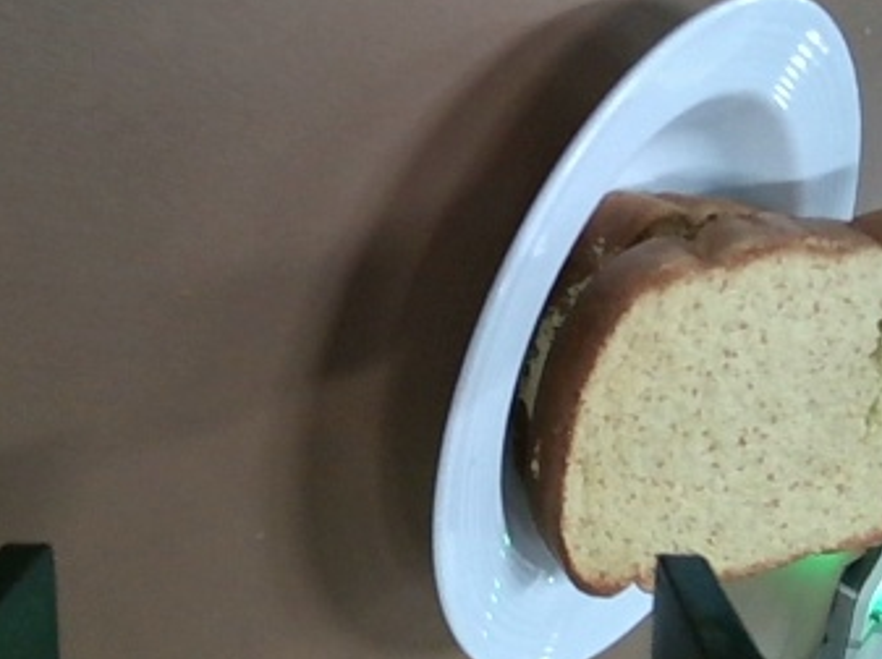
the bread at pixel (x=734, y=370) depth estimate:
0.279 m
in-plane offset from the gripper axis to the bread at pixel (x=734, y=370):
right: 0.097 m, up: 0.012 m
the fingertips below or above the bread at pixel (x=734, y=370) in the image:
below
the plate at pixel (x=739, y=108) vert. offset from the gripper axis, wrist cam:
up: 0.085 m
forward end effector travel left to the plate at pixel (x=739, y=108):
0.147 m
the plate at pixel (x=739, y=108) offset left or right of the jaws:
right: 0.106 m
